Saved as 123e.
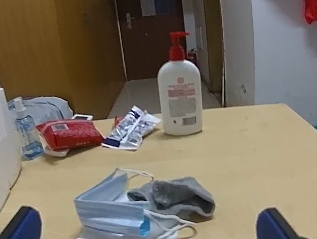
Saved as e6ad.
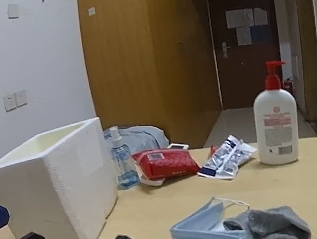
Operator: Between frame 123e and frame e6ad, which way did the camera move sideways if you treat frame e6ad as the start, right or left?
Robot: right
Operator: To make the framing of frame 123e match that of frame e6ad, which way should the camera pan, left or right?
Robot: left
